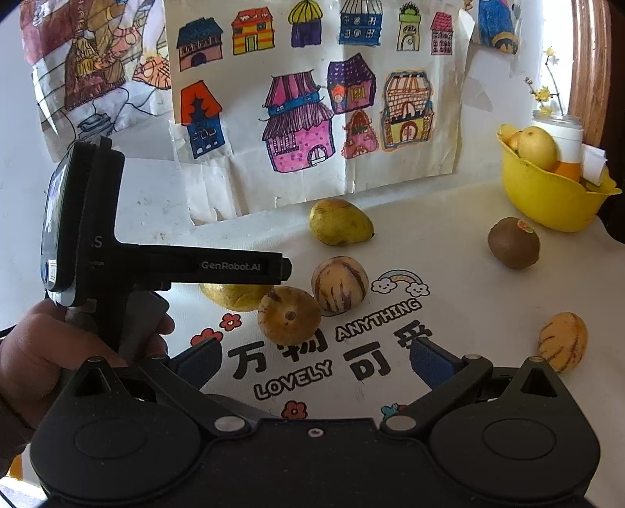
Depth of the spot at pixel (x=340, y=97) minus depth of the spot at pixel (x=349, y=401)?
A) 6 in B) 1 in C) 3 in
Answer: C)
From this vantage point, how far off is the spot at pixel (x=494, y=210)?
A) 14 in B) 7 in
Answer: A)
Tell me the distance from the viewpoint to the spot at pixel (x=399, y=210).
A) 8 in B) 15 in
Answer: B)
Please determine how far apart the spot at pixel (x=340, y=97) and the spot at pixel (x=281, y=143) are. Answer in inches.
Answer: 3 in.
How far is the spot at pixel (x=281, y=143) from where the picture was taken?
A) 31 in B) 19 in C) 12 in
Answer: C)
